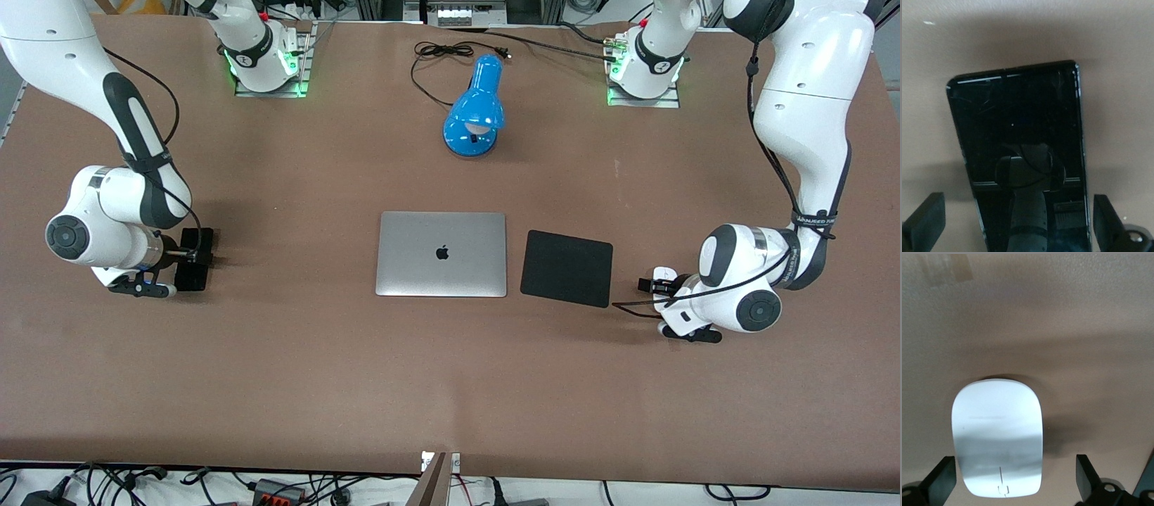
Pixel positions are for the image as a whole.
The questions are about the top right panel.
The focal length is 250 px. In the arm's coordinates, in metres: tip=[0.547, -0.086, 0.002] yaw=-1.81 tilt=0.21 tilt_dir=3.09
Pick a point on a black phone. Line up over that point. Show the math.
Black phone: pixel (1023, 147)
Going straight down, the gripper lands at: (1021, 200)
Gap right in the image ~ 0.002 m
Gap up in the image ~ 0.042 m
Image right, in the arm's axes = (cos(yaw), sin(yaw)) = (cos(-1.81), sin(-1.81)) = (-0.237, -0.972)
Image up, in the arm's axes = (-sin(yaw), cos(yaw)) = (0.972, -0.237)
Move = gap right * image right + gap up * image up = 0.002 * (-0.237, -0.972) + 0.042 * (0.972, -0.237) = (0.040, -0.012) m
Target = tip + move = (0.547, -0.086) + (0.040, -0.012) = (0.587, -0.098) m
Length of the move = sqrt(0.040**2 + (-0.012)**2) = 0.042 m
Lined up before moving (within 0.02 m)? 0.042 >= 0.02, so no
